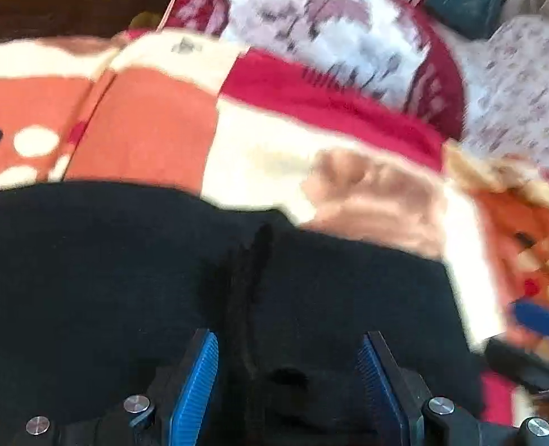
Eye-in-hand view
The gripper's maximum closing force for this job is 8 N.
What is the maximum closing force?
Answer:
The maximum closing force is 8 N.
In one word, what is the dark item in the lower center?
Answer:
Fabric
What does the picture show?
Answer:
A piece of dark fabric lies on colorful patterned cloth, with blue-edged gripper parts visible in the foreground.
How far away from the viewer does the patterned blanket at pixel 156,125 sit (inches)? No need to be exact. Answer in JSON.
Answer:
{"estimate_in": 9}
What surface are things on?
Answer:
They are on a colorful patterned cloth.
